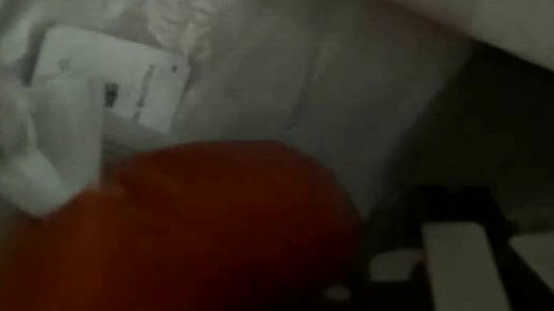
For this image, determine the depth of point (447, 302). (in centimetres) 11.3cm
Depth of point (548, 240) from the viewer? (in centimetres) 13.7cm
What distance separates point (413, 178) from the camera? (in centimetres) 17.4cm
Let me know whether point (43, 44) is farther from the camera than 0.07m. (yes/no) yes
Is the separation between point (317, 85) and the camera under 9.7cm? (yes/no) no
